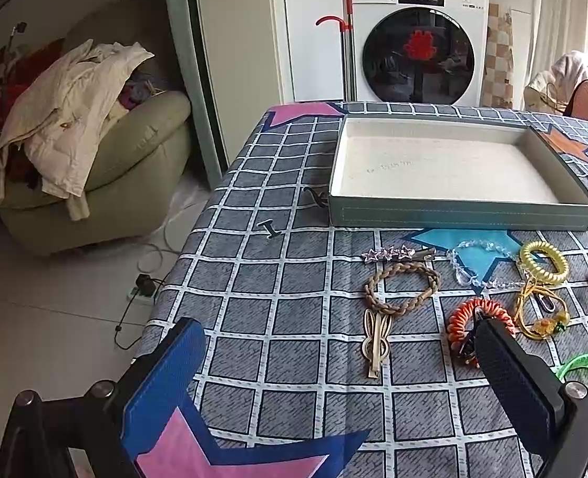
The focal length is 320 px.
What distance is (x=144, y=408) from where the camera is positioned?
0.07 metres

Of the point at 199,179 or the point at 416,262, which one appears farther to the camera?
the point at 199,179

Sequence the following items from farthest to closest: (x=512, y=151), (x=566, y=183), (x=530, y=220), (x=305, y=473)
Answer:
(x=512, y=151) → (x=566, y=183) → (x=530, y=220) → (x=305, y=473)

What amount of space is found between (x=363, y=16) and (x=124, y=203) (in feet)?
3.75

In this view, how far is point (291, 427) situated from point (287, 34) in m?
1.40

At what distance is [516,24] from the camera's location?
3.328 ft

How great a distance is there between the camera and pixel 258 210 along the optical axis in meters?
0.36

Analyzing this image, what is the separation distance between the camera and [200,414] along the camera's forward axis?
0.19 metres

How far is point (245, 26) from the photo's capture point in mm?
915

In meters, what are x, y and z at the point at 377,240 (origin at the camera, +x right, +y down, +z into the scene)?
(0.076, 0.002, 0.290)

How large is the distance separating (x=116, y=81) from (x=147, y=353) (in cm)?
106.6

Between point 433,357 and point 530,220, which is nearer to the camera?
point 433,357

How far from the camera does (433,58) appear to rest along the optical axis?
111.8 centimetres

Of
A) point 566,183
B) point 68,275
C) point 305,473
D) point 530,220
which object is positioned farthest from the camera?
point 68,275

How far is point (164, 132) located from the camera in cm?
93.9

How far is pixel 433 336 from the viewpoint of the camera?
0.21m

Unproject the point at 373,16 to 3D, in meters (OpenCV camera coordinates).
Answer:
(0.290, -0.897, 1.056)

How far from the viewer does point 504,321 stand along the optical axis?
7.56 inches

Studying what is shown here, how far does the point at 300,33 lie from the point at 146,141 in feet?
2.61

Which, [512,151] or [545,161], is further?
[512,151]

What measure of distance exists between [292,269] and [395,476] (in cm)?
18.6

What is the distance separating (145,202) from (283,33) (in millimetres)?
818

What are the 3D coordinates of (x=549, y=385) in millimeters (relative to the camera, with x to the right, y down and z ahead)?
(64, 39, 58)
